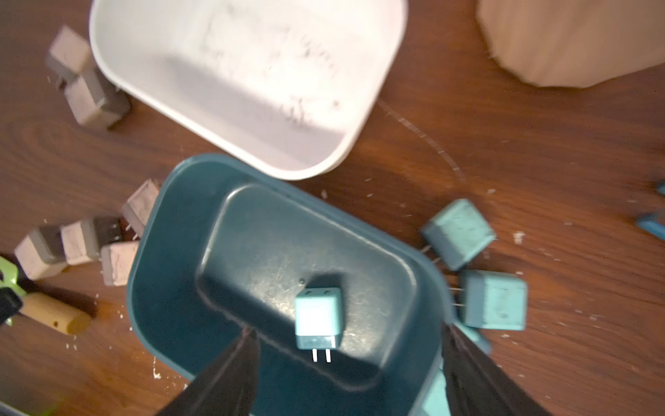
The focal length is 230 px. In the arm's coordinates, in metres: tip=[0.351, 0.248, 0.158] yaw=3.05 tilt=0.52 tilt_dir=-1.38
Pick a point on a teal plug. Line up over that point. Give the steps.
Teal plug: at (319, 309)
Where the gripper would land: (364, 271)
Offset right in the image ≈ -0.037 m
Offset up in the image ≈ -0.026 m
Image right, in the arm's axes = (cos(yaw), sin(yaw)) = (cos(3.05), sin(3.05)) = (-0.996, 0.091)
Image up, in the arm's axes = (-sin(yaw), cos(yaw)) = (-0.091, -0.996)
Move = offset right × image right + offset up × image up = -0.037 × (-0.996, 0.091) + (-0.026) × (-0.091, -0.996) = (0.039, 0.023) m
Goal = tip + move = (0.351, 0.248) + (0.039, 0.023) = (0.390, 0.271) m
Length of the move = √(0.039² + 0.023²) = 0.045 m
Lined up before the move (within 0.02 m)? 0.045 ≥ 0.02, so no
